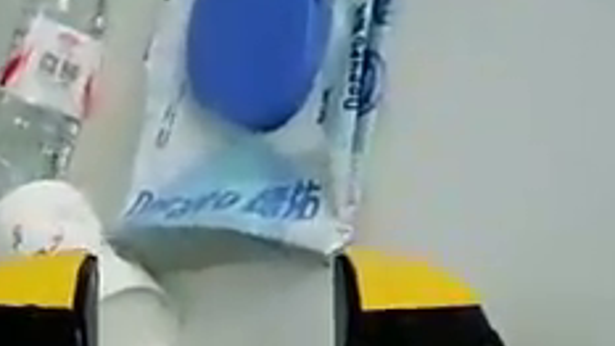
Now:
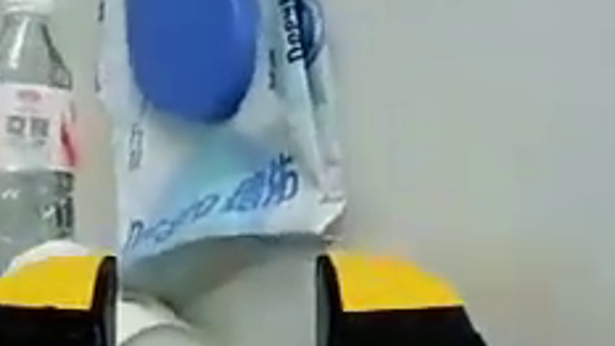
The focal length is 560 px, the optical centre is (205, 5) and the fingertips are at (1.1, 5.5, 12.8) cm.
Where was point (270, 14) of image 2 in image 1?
[336, 60]
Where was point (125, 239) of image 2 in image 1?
[132, 204]
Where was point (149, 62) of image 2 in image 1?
[204, 55]
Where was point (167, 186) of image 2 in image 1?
[188, 170]
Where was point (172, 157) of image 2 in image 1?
[199, 145]
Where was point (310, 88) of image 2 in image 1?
[354, 135]
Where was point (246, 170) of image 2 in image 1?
[271, 181]
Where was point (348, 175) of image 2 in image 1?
[362, 216]
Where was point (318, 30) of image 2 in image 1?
[376, 90]
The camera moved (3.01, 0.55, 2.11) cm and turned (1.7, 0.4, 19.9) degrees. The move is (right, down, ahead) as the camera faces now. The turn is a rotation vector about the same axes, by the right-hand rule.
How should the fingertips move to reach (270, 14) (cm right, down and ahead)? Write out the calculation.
Match in image 1: (336, 60)
Lens distortion: small
Without the rotation = (336, 60) rotated by (-1.7, -0.4, -19.9) degrees = (346, 29)
Shift in x = 346 − 270 = 76 px
Pixels from centre = 346 − 205 = 141 px
Depth = (focal length × move right − pixels from centre × move ahead) / shift = (560 × 3.01 − 141 × 2.11) / 76 = (1685.6 − 297.51) / 76 = 1388.09 / 76 = 18.3 cm
Right of the camera = (x − centre x) × depth / focal length = (270 − 205) × 18.3 / 560 = 2.1 cm
Down from the camera = (y − centre y) × depth / focal length = (14 − 5) × 18.3 / 560 = 0.3 cm
From the fingertips = (right, down, depth) − fingertips = (2.1, 0.3, 18.3) − (1.1, 5.5, 12.8) = (1.0, -5.2, 5.5) cm
Would closing now pinch that exact spot? no
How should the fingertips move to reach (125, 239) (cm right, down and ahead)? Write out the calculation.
Match in image 1: (132, 204)
Lens distortion: too large to triangulate
Depth ≈ 20.4 cm
Right of the camera ≈ -3.2 cm
Down from the camera ≈ 9.2 cm
From the fingertips = (right, down, depth) − fingertips = (-3.2, 9.2, 20.4) − (1.1, 5.5, 12.8) = (-4.3, 3.7, 7.6) cm
Would closing now pinch that exact spot? no
